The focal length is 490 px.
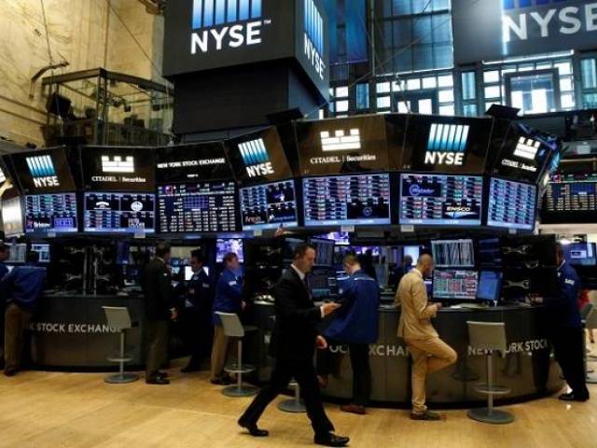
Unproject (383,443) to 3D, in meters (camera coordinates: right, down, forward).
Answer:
(0.65, 1.68, 3.74)

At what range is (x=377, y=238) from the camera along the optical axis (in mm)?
6523

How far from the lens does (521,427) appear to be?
416 cm

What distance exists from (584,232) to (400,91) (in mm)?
7964

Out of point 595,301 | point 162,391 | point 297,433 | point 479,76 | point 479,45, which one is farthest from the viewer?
point 479,76

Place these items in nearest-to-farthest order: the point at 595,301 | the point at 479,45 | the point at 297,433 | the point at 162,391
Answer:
1. the point at 297,433
2. the point at 162,391
3. the point at 479,45
4. the point at 595,301

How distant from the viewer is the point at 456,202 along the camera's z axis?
18.0 ft

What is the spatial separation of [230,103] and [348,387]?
5202 mm

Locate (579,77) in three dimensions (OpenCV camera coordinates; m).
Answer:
(6.81, -3.56, 11.84)

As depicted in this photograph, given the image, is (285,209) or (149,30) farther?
(149,30)

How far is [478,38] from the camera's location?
292 inches

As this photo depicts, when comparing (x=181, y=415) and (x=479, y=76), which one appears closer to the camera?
(x=181, y=415)

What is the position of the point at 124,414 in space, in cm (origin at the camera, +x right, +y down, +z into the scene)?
(-158, 173, 444)

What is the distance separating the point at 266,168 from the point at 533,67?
357 inches

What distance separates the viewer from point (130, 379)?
575cm

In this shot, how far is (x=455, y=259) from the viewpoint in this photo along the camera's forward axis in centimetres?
562

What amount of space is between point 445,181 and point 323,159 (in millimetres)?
1391

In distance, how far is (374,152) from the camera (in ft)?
17.7

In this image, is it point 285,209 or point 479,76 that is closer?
point 285,209

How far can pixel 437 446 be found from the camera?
3.70 meters

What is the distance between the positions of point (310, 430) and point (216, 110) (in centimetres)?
576

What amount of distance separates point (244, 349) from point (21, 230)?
4271 mm

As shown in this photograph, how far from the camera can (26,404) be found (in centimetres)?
472
